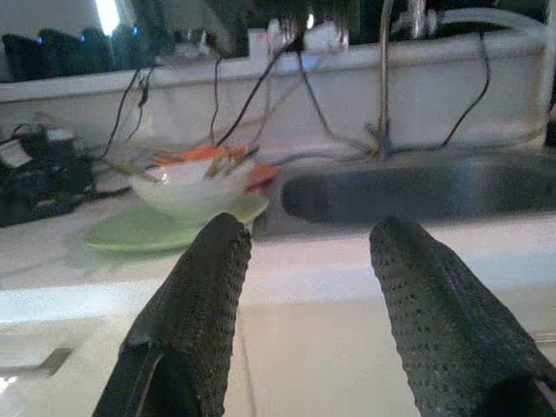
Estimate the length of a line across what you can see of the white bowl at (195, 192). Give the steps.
Actual span ≈ 12.4 cm
Edge pixels: (144, 201), (249, 184)
Apparent span = √((249 − 144)² + (201 − 184)²) = 106 px
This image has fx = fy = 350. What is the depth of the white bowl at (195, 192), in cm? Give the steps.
Depth = focal length × actual span ÷ apparent span = 350 × 12.4 ÷ 106 = 40.9 cm
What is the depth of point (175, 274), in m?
0.073
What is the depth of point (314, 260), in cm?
32.4
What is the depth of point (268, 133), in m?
0.800
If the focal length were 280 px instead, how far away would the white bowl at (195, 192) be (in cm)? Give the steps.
Depth = focal length × actual span ÷ apparent span = 280 × 12.4 ÷ 106 = 32.8 cm
